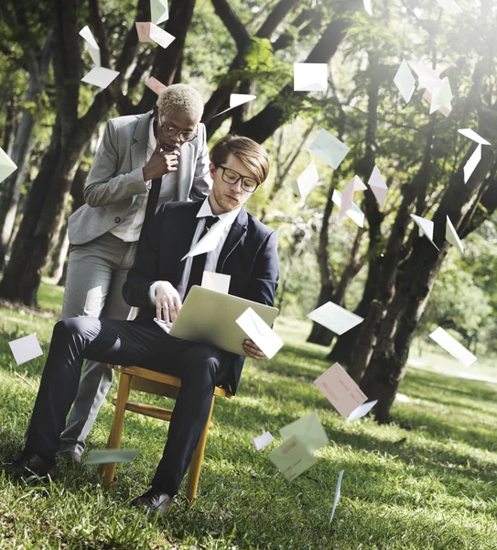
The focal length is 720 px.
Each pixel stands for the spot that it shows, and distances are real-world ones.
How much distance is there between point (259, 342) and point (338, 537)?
1.03 m

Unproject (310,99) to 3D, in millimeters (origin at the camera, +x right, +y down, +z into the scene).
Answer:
(686, -1932, 7926)

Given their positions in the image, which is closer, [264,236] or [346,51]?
[264,236]

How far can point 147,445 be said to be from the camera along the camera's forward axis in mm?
4215

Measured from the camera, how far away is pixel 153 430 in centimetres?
471

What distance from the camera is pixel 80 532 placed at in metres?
2.46

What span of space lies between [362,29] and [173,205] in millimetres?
5245

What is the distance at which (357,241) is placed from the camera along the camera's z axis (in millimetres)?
18906

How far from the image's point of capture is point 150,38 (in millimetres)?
4344

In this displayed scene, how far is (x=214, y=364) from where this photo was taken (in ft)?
9.77

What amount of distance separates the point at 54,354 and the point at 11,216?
14.7 meters

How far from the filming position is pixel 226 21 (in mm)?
9305

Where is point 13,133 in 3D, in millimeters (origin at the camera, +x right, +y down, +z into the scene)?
(-6390, -3841, 19531)

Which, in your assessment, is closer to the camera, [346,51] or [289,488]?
[289,488]

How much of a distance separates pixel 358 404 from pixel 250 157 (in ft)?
3.95

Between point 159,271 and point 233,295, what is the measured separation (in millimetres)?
389

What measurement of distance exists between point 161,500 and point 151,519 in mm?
91

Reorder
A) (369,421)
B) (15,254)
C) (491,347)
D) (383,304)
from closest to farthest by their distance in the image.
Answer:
(369,421) < (383,304) < (15,254) < (491,347)

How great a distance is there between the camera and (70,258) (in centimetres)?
365

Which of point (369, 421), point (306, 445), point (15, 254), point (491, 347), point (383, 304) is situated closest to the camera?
point (306, 445)

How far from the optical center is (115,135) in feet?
11.7

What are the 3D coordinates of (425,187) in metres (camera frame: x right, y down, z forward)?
(1.93, -0.96, 7.87)

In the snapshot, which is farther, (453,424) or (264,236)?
(453,424)
